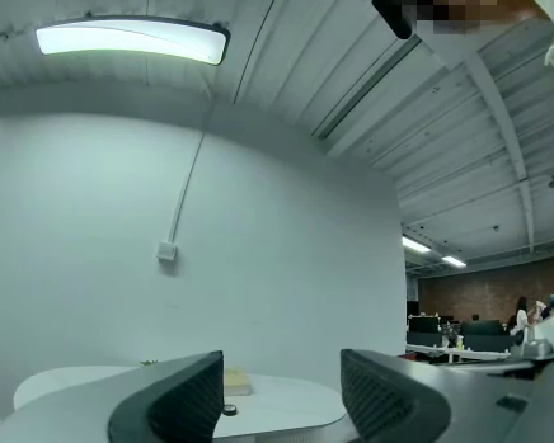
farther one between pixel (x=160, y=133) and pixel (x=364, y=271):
pixel (x=364, y=271)
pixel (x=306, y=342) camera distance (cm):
103.4
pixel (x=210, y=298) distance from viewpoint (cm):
94.4
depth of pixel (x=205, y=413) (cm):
5.6
